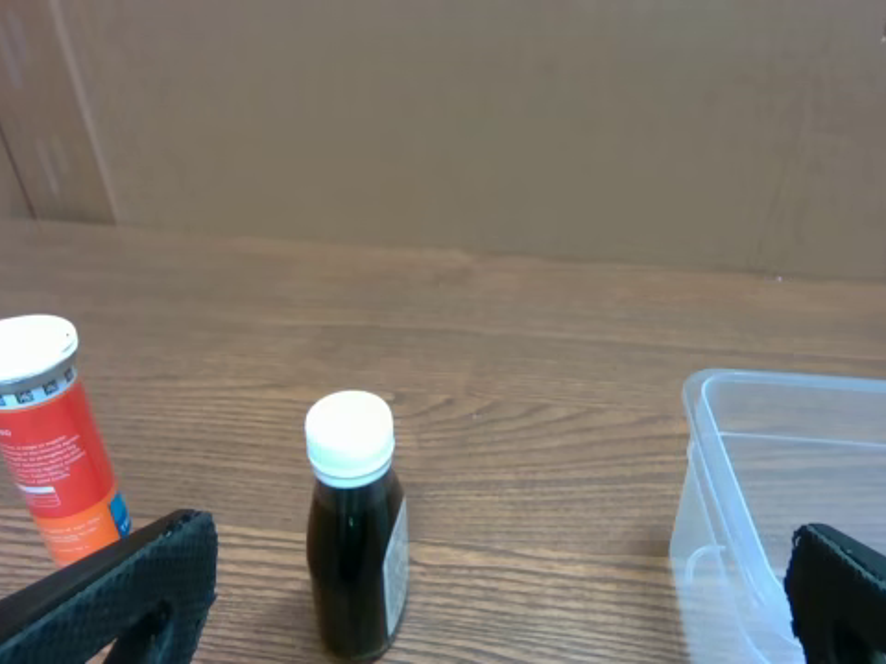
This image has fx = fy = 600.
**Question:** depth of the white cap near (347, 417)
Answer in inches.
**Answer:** 8.2

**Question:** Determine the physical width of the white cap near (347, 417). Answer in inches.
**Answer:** 1.1

